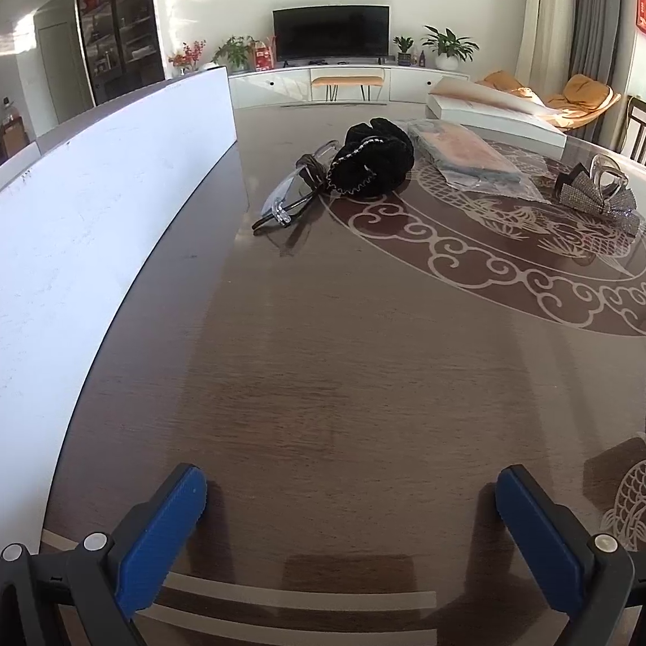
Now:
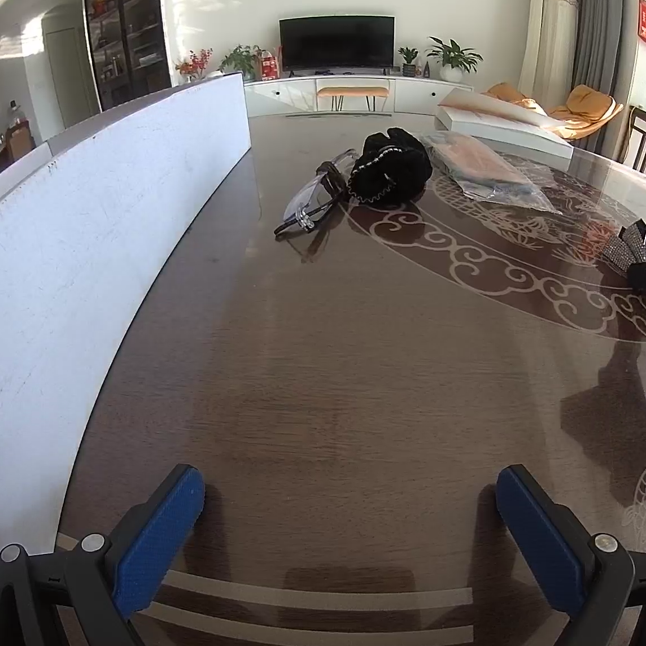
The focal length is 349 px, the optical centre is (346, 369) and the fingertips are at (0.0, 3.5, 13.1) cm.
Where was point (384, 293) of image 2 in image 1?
[359, 288]
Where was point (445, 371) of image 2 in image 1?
[417, 368]
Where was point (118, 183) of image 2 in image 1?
[94, 185]
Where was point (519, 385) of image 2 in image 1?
[494, 382]
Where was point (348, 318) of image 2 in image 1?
[321, 314]
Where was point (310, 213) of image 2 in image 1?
[287, 208]
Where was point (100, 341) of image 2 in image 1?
[77, 345]
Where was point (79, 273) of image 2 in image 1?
[55, 276]
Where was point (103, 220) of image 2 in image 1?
[78, 223]
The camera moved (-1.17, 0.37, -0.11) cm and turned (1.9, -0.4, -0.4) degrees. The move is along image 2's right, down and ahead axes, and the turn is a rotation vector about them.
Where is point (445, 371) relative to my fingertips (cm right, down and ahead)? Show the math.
In image 1: (417, 368)
Lens distortion: too large to triangulate
Depth ~ 14.3 cm
Right of the camera = (x - centre x) * depth / focal length = (445 - 346) * 14.3 / 349 = 4.1 cm
Down from the camera = (y - centre y) * depth / focal length = (371 - 369) * 14.3 / 349 = 0.1 cm
Offset = (right, down, depth) - fingertips = (4.1, 0.1, 14.3) - (0.0, 3.5, 13.1) = (4.1, -3.4, 1.2) cm
If I closed now, would that point be between the fingertips? no
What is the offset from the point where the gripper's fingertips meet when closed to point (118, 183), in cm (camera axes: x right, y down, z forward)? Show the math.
In image 1: (94, 185)
Lens distortion: too large to triangulate
Depth ~ 13.1 cm
Right of the camera ~ -11.6 cm
Down from the camera ~ -9.5 cm
Offset = (right, down, depth) - fingertips = (-11.6, -9.5, 13.1) - (0.0, 3.5, 13.1) = (-11.6, -13.0, 0.0) cm
If I closed now, would that point be between the fingertips? no
